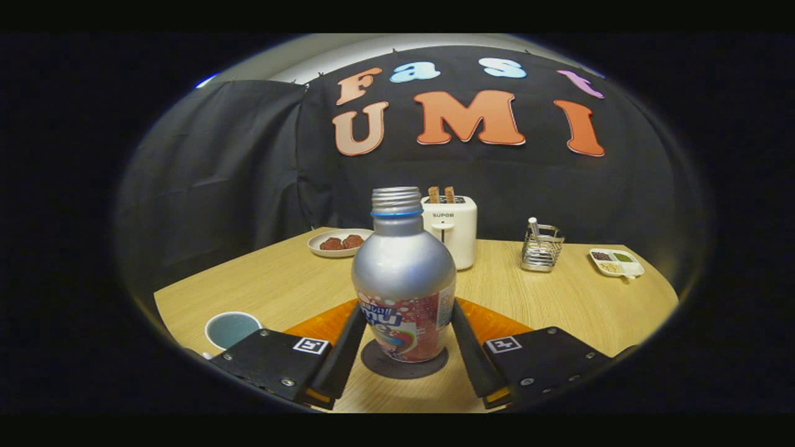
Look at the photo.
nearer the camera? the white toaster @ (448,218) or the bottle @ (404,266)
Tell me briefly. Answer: The bottle is in front.
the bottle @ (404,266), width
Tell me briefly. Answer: That'd be about 61 mm.
